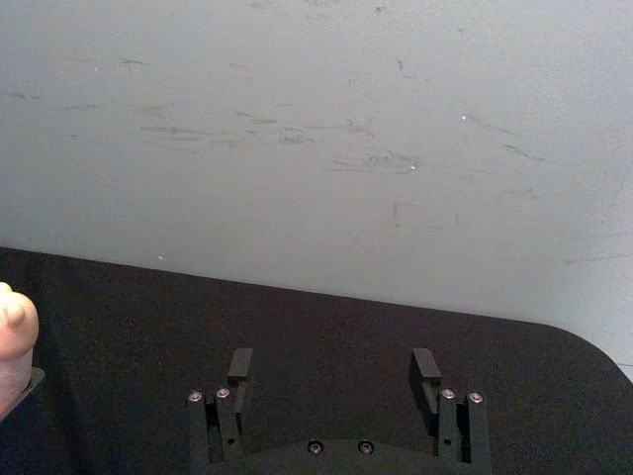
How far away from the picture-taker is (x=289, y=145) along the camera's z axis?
37.9cm

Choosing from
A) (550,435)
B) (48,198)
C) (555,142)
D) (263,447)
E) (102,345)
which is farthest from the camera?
(48,198)

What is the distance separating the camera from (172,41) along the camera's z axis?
35.0 centimetres

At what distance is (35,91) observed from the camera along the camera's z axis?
1.252 ft

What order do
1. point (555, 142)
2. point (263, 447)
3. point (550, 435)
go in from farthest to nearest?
point (555, 142), point (550, 435), point (263, 447)

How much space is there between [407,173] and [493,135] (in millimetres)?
83

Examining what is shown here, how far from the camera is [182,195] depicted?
0.412 metres

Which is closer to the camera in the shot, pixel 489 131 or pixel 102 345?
pixel 102 345

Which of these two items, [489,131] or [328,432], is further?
[489,131]

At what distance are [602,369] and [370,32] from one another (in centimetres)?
37.8

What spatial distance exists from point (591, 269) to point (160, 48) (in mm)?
478

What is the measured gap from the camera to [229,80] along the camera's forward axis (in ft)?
1.178

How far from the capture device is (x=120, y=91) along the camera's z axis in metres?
0.373

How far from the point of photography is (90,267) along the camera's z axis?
42.7cm

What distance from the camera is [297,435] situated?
27.9cm

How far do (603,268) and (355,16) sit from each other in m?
0.351

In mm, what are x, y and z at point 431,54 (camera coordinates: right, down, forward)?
(101, -158, 333)

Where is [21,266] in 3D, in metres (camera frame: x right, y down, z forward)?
(-0.316, 0.031, 0.417)

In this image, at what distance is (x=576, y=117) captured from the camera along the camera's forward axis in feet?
1.123

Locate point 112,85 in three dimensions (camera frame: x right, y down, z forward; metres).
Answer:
(-0.194, -0.147, 0.372)

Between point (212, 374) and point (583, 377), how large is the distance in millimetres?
334

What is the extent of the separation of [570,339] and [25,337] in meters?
0.459

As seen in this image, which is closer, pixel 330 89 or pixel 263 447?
pixel 263 447
